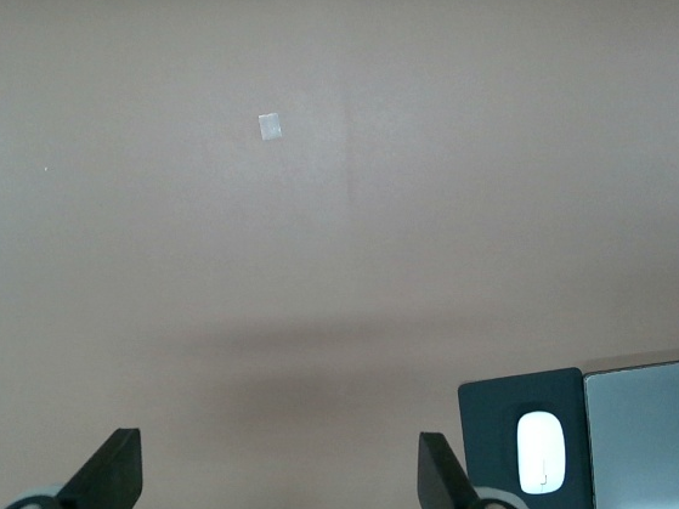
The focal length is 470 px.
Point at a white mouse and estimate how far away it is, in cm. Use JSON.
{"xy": [542, 451], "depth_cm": 60.5}
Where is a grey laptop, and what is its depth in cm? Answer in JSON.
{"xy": [645, 435], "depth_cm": 60.8}
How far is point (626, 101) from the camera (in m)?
0.573
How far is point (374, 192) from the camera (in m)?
0.589
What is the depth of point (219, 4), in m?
0.566
